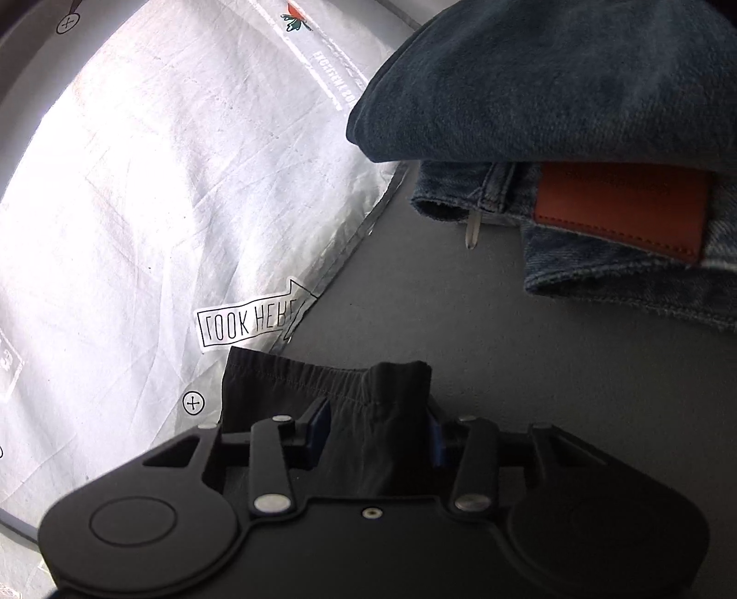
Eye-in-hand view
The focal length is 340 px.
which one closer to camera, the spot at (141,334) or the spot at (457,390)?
the spot at (457,390)

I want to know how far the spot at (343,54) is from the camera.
27.3 cm

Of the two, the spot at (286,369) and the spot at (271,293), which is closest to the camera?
the spot at (286,369)

